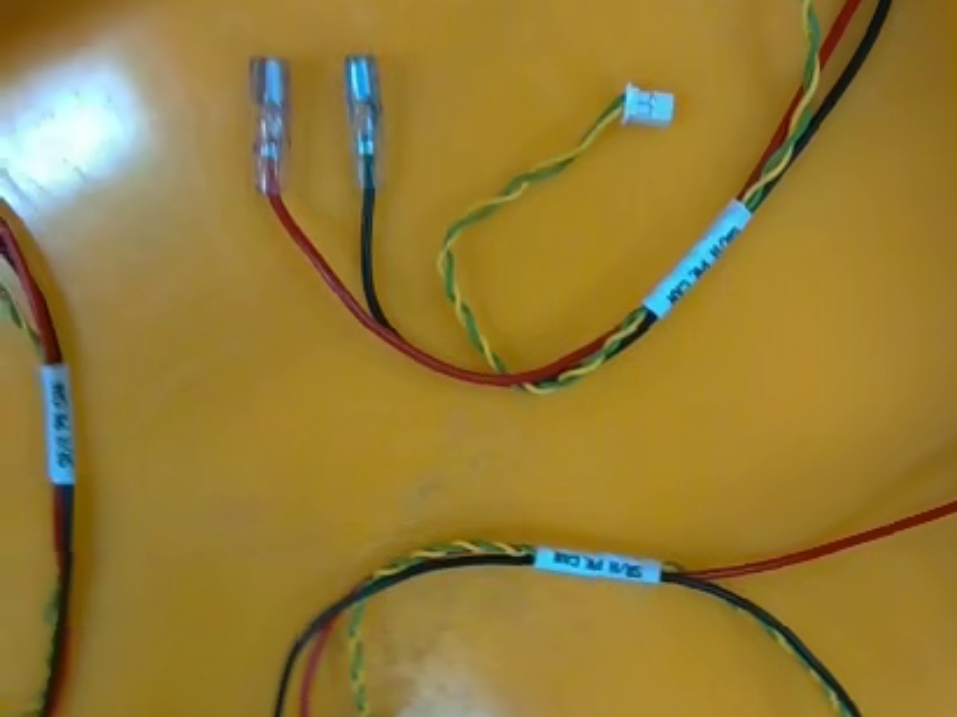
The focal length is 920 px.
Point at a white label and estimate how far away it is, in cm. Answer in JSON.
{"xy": [734, 219], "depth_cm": 15.5}
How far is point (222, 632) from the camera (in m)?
0.192
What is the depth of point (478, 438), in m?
0.175
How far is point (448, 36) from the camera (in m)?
0.151
